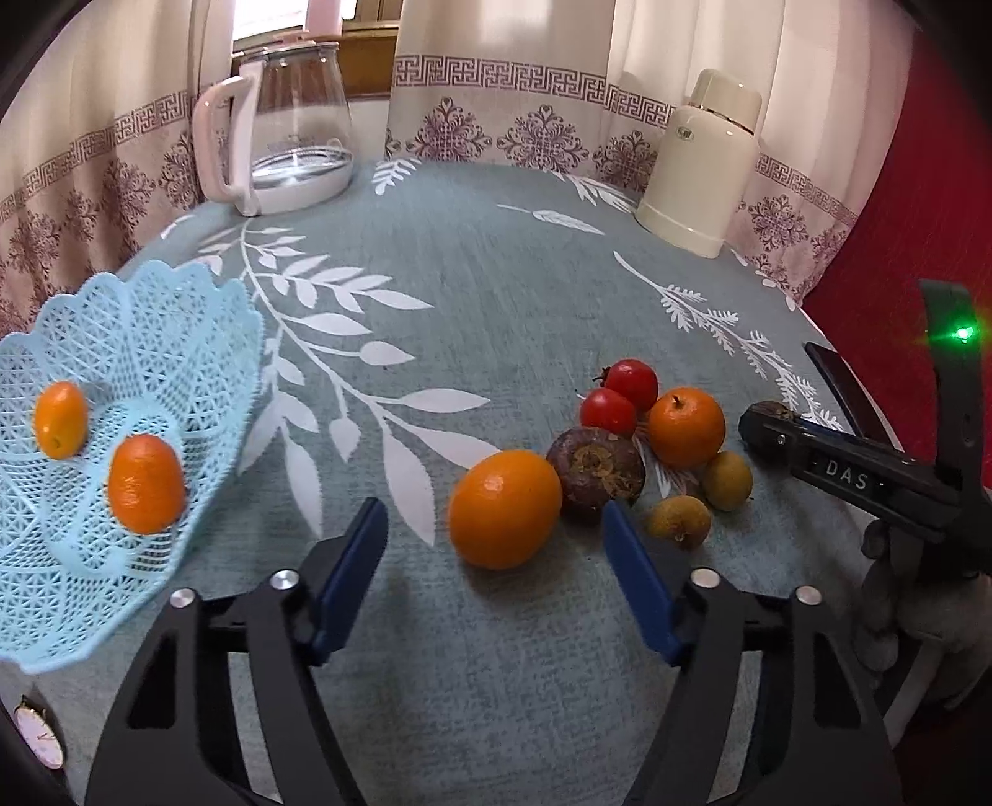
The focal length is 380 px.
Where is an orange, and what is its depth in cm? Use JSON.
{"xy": [504, 508], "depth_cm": 11.5}
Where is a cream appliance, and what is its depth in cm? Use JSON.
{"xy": [707, 152], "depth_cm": 31.2}
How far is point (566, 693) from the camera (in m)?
0.100
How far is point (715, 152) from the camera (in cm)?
30.8
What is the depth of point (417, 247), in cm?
27.6
